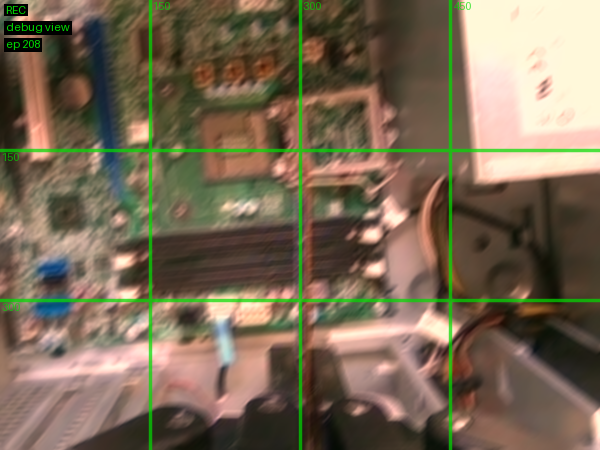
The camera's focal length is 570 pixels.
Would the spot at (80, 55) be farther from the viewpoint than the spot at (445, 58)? yes
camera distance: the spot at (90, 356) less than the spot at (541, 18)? no
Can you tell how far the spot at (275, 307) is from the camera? 36.2 centimetres
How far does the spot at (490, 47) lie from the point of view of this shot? 21.1 centimetres
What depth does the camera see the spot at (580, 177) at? 32.6 centimetres
